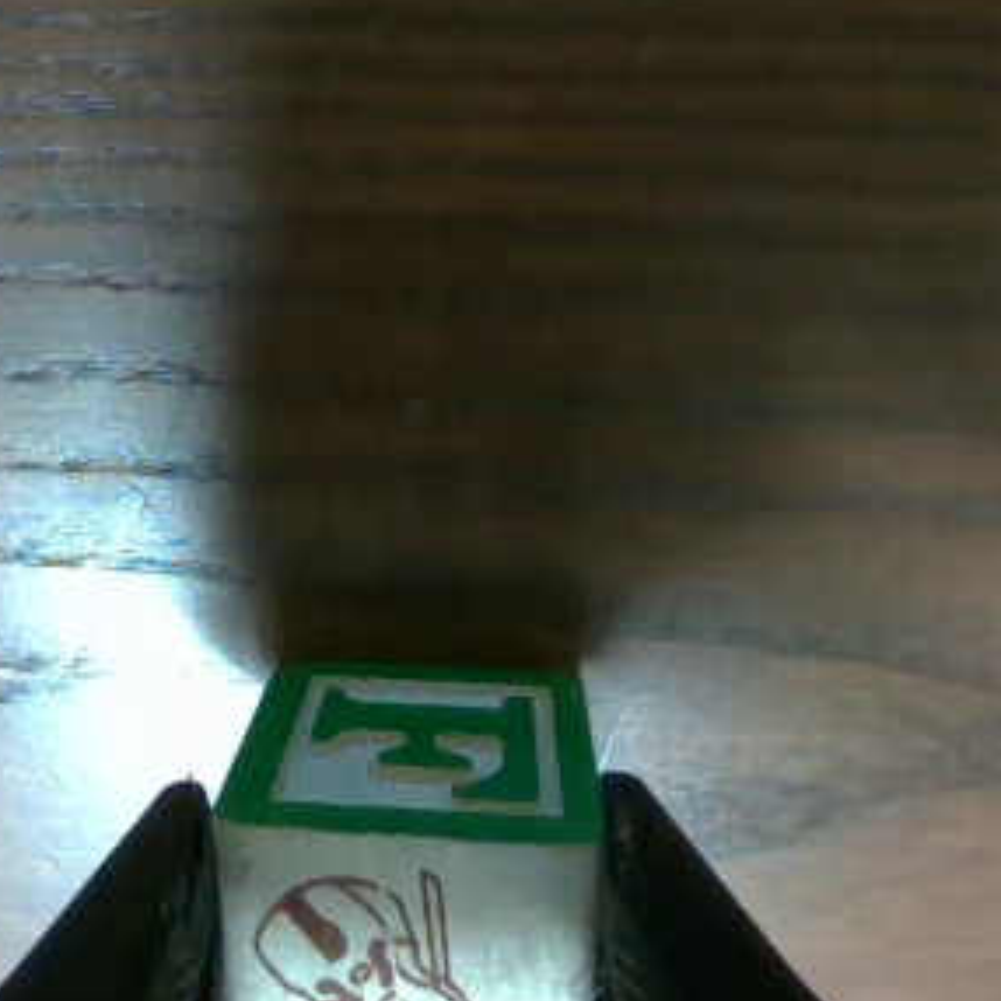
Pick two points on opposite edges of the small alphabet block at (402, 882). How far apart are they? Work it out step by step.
True size: about 2.7 cm
Opposite edges: (222, 882), (596, 882)
Apparent size = 596 - 222 = 374 px
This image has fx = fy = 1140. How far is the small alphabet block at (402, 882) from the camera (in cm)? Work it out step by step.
Depth = focal length * true size / apparent size = 1140 * 2.7 / 374 = 8.2 cm
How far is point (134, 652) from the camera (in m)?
0.113
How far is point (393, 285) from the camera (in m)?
0.101
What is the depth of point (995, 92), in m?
0.094
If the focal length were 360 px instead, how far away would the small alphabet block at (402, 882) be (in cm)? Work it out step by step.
Depth = focal length * true size / apparent size = 360 * 2.7 / 374 = 2.6 cm
